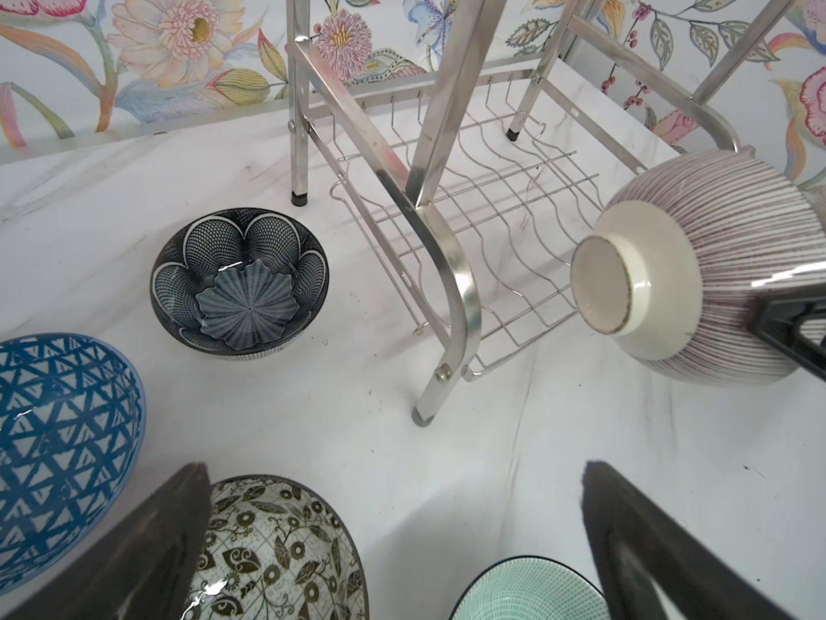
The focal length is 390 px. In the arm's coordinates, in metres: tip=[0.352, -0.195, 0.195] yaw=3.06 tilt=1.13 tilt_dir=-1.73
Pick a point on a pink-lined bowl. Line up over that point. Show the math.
Pink-lined bowl: at (702, 266)
Spot straight below the gripper: (349, 539)
Offset right in the image: about 0.131 m
Offset up in the image: about 0.081 m
Image right, in the arm's axes = (cos(yaw), sin(yaw)) = (cos(3.06), sin(3.06)) = (-0.997, 0.082)
Image up, in the arm's axes = (-sin(yaw), cos(yaw)) = (-0.082, -0.997)
Move = offset right * image right + offset up * image up = 0.131 * (-0.997, 0.082) + 0.081 * (-0.082, -0.997) = (-0.137, -0.070) m
Target = tip + move = (0.352, -0.195) + (-0.137, -0.070) = (0.215, -0.265) m
Length of the move = sqrt((-0.137)^2 + (-0.070)^2) = 0.154 m
Lined up before moving (within 0.02 m)? 0.154 >= 0.02, so no
